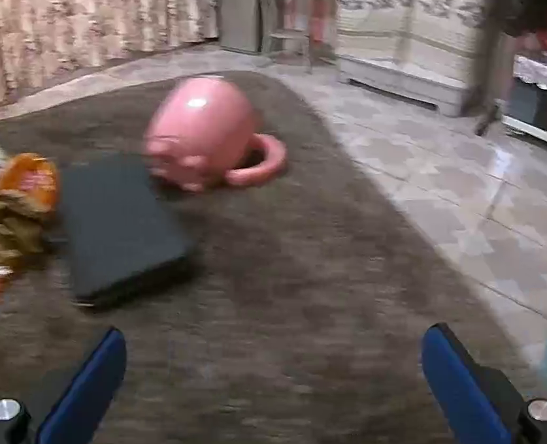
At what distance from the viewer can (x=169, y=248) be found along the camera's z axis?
23.3 cm

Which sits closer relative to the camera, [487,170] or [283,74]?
[487,170]

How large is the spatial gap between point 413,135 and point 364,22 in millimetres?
692

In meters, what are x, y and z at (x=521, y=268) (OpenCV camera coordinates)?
(0.690, 0.131, 0.965)

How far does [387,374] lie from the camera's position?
0.586 ft

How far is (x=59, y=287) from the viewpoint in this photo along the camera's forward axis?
0.227 m

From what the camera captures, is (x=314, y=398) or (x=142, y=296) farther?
(x=142, y=296)

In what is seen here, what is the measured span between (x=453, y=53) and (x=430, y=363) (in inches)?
75.04

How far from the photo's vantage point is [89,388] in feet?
0.274

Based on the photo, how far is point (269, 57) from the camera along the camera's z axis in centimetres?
255.7

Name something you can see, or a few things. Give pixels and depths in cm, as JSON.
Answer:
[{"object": "pink piggy bank", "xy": [202, 140], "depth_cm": 28.4}, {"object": "cabinet", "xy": [408, 13], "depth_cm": 165.4}, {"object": "carpet", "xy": [271, 282], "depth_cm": 23.4}, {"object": "black case", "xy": [124, 235], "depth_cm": 24.4}]

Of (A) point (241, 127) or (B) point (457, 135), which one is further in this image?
(B) point (457, 135)

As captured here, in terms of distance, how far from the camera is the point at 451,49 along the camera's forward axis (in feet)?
5.331

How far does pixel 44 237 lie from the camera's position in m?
0.243

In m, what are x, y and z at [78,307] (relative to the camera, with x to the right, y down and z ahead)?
(-0.115, 0.051, 0.216)

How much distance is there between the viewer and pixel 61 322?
0.673ft

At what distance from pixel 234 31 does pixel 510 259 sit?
239.0 cm

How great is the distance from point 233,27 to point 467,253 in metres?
2.333
